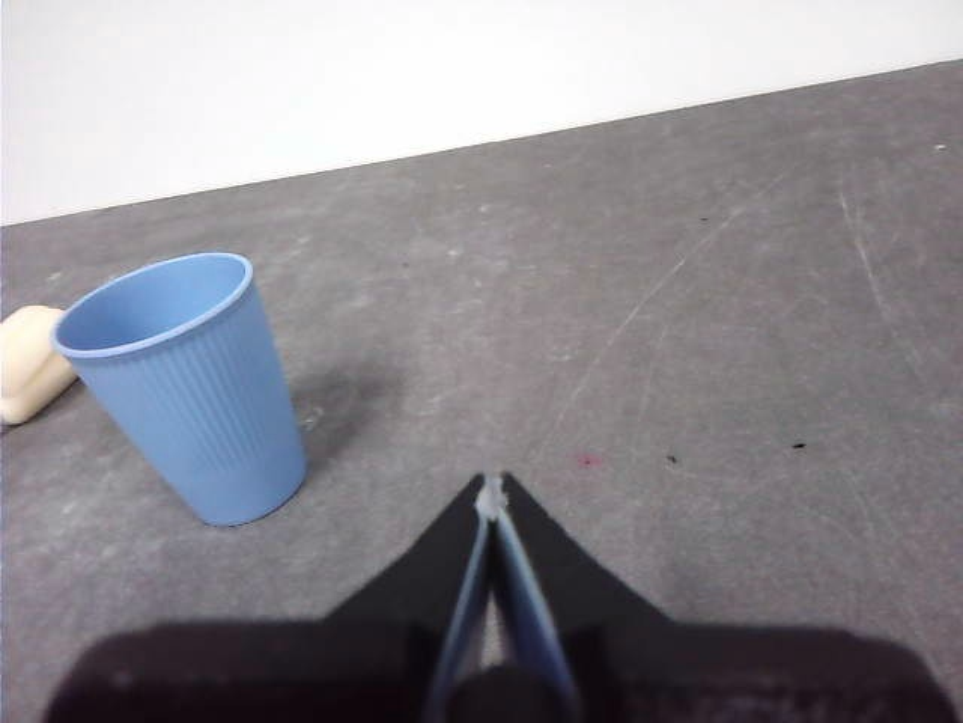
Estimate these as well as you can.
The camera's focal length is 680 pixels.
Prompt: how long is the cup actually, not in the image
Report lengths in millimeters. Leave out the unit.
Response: 120

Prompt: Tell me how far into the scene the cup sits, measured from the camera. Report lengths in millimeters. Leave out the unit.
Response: 261

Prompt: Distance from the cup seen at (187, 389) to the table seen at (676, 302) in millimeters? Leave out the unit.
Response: 264

